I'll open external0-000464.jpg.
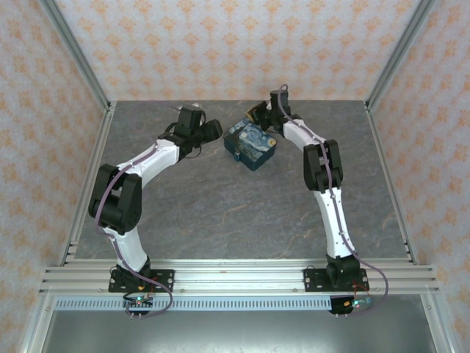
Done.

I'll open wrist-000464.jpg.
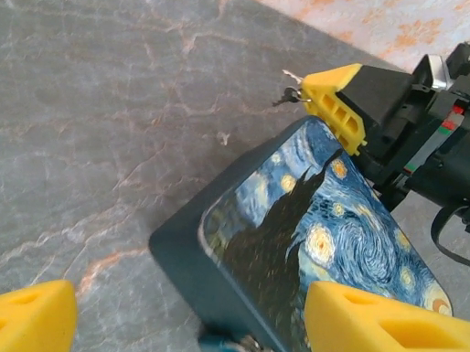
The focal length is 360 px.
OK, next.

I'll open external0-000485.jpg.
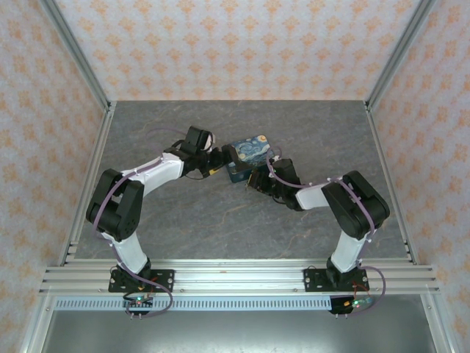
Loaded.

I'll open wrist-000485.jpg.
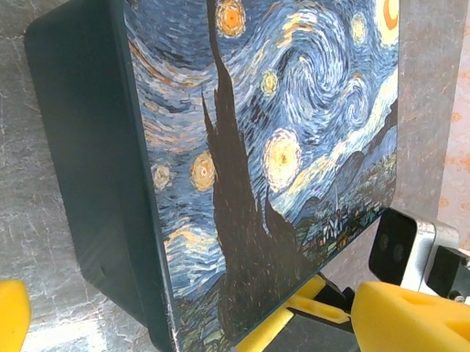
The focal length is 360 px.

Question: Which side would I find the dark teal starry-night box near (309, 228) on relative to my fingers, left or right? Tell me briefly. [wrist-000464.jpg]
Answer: My answer: right.

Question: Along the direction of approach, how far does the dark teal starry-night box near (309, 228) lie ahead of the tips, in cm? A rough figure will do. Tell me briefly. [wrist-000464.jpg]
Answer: 10 cm along the approach axis.

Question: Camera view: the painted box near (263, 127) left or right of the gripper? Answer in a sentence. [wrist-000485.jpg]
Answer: For the painted box near (263, 127), it's right.

